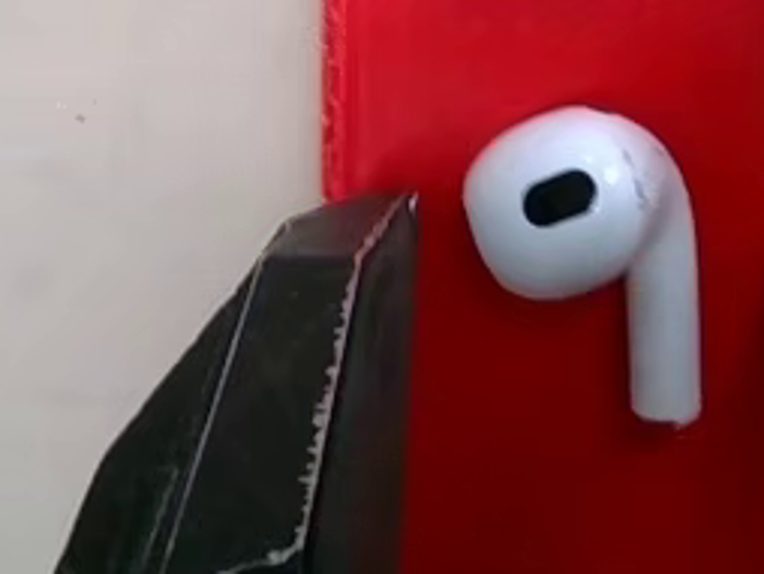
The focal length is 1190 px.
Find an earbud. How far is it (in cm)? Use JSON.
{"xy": [576, 196], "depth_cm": 9.4}
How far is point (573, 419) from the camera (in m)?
0.108
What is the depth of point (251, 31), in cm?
10.1
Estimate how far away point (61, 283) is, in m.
0.105
